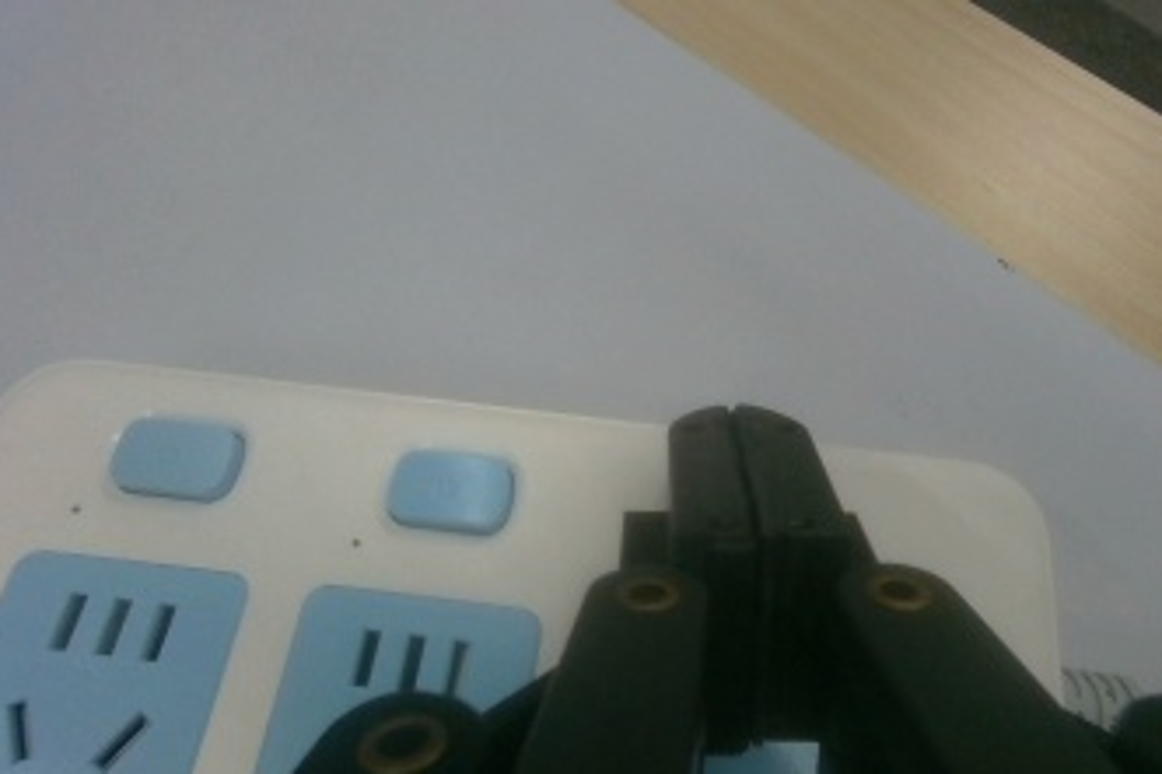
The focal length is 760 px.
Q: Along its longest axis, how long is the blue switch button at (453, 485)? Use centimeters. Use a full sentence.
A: The true length of the blue switch button at (453, 485), not its pixel size, is 1.8 cm.
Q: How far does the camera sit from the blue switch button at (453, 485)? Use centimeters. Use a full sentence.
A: Measured from the camera, the blue switch button at (453, 485) is 11.5 cm away.
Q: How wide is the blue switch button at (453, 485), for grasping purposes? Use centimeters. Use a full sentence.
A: The width of the blue switch button at (453, 485) is 1.2 cm.
